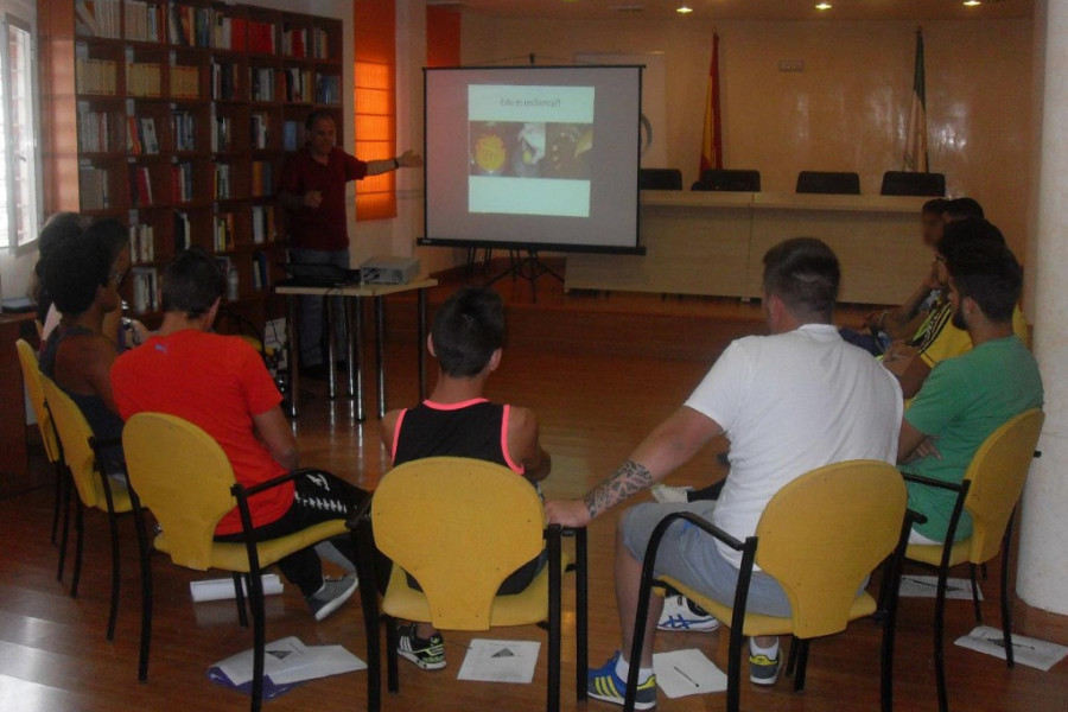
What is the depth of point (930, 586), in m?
3.809
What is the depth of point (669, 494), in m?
4.217
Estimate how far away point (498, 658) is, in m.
3.188
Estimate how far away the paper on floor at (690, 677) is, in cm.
311.1
